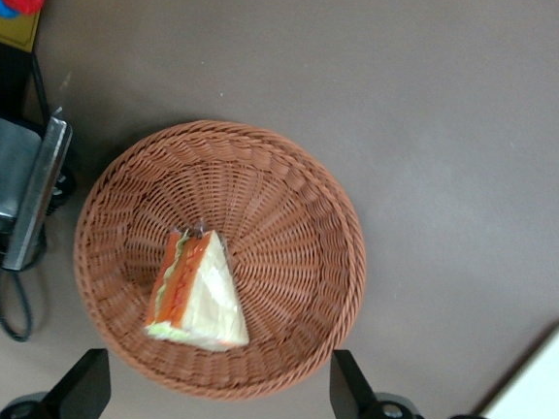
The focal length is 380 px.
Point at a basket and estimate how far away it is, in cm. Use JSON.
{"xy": [316, 259], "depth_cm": 40.9}
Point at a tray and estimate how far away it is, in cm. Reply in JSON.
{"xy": [535, 404], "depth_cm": 44.6}
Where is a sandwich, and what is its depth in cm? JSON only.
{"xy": [199, 293], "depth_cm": 33.5}
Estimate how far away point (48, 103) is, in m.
0.395
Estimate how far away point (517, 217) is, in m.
0.398
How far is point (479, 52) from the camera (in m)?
0.361
